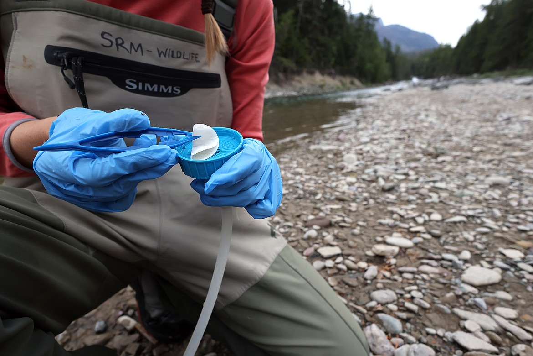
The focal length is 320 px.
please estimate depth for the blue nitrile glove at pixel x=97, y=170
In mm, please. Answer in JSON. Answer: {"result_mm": 255}
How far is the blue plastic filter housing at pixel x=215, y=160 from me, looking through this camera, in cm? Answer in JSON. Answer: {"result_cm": 25.0}
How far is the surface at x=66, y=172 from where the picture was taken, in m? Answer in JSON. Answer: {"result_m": 0.263}
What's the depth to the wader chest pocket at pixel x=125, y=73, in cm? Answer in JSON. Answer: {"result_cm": 35.2}
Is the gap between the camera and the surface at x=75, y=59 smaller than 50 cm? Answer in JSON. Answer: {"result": true}
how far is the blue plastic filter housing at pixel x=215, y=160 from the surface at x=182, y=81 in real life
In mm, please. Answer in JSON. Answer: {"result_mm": 180}
